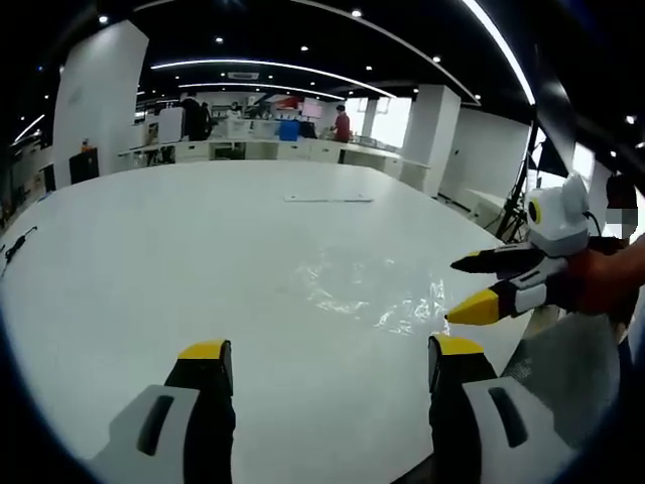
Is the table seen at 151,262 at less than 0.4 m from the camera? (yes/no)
yes
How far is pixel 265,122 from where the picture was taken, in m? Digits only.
2.056
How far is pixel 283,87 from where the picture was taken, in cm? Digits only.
461.6
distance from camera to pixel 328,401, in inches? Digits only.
6.3
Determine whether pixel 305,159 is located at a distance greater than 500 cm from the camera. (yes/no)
no
